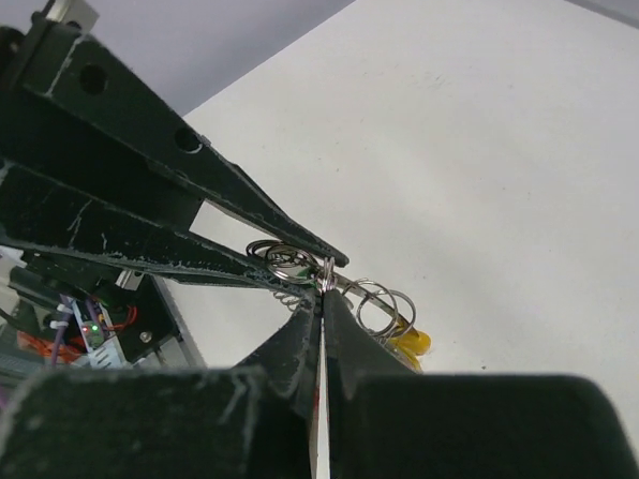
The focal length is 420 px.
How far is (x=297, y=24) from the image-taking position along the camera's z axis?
30.34 inches

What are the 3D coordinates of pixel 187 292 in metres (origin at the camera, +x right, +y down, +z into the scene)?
(-0.167, 0.066, 0.527)

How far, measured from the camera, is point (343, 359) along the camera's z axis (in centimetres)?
8.4

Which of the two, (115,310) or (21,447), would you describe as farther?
(115,310)

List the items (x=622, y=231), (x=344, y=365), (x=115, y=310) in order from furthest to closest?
(x=115, y=310) > (x=622, y=231) > (x=344, y=365)

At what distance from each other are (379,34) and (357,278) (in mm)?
434

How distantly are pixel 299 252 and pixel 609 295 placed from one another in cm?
37.2

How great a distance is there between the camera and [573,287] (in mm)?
408

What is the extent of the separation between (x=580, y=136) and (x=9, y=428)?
585mm

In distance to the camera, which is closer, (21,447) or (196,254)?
(21,447)

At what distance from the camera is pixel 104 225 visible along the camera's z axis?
132 millimetres

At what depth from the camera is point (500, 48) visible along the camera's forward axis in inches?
23.50

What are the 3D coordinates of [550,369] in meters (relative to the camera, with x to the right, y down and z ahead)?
(0.214, 0.120, 0.377)

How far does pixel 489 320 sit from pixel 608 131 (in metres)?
0.280

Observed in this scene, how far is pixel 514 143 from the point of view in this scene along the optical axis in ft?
1.677

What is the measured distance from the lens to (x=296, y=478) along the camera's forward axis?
59mm

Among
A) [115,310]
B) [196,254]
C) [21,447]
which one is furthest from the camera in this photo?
[115,310]

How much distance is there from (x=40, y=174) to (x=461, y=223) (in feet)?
1.419

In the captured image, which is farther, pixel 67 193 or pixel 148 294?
pixel 148 294

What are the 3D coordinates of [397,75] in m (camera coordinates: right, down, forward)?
(0.116, -0.244, 0.623)

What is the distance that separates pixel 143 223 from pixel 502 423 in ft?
0.430

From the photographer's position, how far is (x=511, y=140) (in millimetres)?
513

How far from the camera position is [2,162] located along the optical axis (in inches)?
4.29
